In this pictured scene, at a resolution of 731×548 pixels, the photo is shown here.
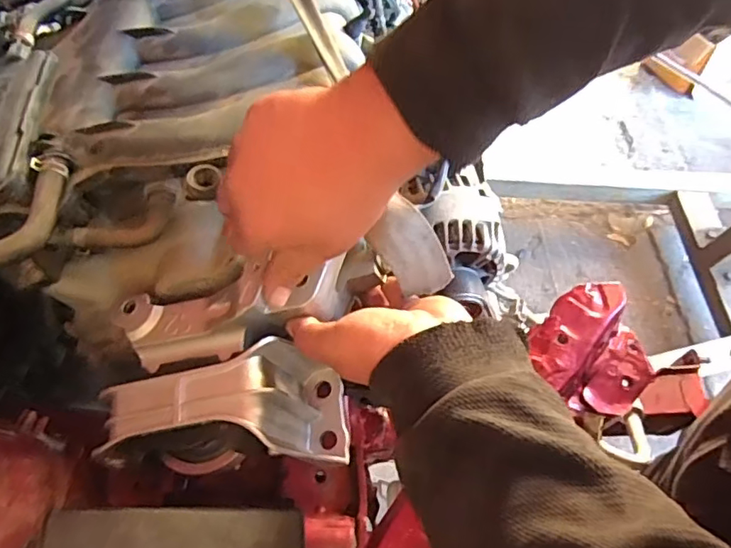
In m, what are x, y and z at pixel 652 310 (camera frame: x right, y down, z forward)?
(0.756, 0.096, 1.484)

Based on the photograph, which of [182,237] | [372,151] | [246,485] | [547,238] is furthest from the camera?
[547,238]

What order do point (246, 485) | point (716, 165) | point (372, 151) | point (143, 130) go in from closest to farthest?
point (372, 151) → point (143, 130) → point (246, 485) → point (716, 165)

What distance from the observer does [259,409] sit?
15.69 inches

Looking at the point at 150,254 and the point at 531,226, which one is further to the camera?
the point at 531,226

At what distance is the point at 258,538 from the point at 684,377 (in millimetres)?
483

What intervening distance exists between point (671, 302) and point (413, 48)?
56.81 inches

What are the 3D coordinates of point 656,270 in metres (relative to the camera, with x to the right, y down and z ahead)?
(0.809, -0.009, 1.565)

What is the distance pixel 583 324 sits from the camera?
0.422m

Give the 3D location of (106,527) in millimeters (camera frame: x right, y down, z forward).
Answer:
(-148, 146, 323)

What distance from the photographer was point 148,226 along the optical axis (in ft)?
1.451

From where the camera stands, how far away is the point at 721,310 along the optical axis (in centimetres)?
138.5

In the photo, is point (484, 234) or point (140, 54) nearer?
point (140, 54)

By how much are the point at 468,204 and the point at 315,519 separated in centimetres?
31.7

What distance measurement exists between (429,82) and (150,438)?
313mm

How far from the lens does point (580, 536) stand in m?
0.268

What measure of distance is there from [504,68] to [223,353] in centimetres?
28.2

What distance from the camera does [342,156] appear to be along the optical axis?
0.331 metres

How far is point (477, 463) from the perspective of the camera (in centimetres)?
31.0

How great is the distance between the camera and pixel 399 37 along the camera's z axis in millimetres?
298

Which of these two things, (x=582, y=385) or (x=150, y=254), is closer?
(x=582, y=385)

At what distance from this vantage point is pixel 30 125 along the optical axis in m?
0.420

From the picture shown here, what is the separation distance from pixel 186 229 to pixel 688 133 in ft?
5.836
